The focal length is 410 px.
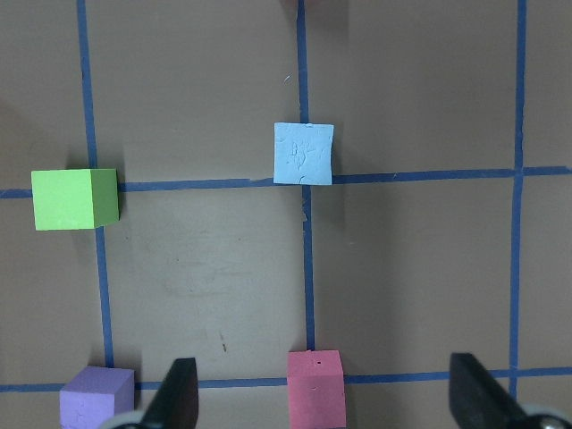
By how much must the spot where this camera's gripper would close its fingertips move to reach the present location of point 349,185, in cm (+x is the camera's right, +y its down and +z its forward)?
(5.6, -9.2, 31.0)

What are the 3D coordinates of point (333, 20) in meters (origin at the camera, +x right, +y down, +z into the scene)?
(0.049, -0.214, 0.451)

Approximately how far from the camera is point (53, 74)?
0.459 metres

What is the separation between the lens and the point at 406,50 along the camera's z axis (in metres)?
0.454

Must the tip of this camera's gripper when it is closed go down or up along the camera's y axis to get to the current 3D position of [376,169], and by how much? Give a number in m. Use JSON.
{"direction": "up", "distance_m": 0.110}

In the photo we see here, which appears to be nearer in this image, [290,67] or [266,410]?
[290,67]

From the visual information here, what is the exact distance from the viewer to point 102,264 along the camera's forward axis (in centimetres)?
48.2

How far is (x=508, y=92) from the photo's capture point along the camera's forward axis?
1.501 ft

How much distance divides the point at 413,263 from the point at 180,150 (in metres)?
0.296

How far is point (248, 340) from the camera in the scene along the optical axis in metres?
0.490

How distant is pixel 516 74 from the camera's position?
456mm

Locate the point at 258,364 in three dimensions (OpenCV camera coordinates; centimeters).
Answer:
(-3.5, 17.6, 49.3)

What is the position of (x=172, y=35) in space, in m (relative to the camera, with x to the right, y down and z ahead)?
(-0.127, -0.198, 0.454)

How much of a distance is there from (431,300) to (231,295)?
0.762ft

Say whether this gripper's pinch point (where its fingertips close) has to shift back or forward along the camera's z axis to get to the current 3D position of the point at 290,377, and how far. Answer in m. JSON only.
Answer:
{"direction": "forward", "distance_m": 0.281}

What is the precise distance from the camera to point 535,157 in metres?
0.465

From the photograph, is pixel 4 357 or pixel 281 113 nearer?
pixel 281 113

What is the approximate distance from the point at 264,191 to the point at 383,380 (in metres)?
0.265

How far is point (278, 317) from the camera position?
1.597 ft

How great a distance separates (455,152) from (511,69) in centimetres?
10.8

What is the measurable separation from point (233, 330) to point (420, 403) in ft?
0.788

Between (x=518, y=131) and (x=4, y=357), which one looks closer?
(x=518, y=131)

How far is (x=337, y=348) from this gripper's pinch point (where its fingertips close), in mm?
347

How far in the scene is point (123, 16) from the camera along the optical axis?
452 millimetres

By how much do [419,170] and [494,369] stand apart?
0.254 m
